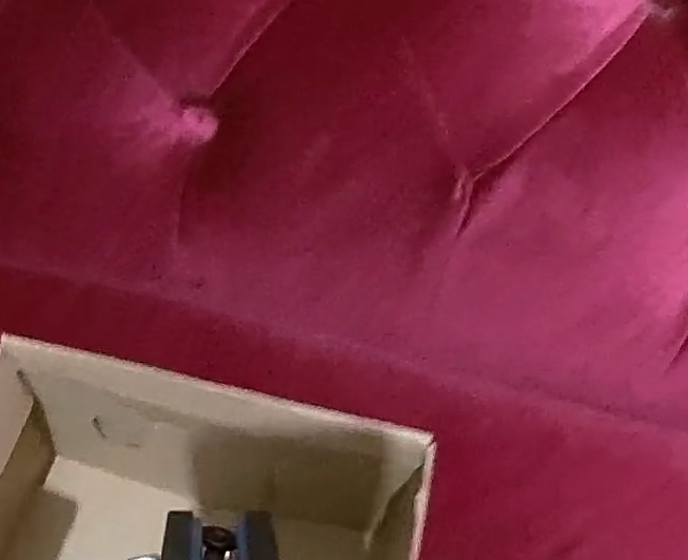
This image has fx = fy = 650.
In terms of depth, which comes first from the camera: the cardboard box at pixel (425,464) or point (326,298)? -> When the cardboard box at pixel (425,464) and point (326,298) are compared by distance to the camera, the closer is the cardboard box at pixel (425,464).
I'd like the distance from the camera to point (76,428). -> The estimated depth of point (76,428) from the camera is 34.1 cm.
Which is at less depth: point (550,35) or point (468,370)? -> Between point (550,35) and point (468,370), the lens is nearest to point (550,35).
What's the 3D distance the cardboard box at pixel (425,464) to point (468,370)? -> The Euclidean distance from the cardboard box at pixel (425,464) to point (468,370) measures 20.1 cm.
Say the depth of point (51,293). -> Measured from the camera, point (51,293) is 48.2 cm away.
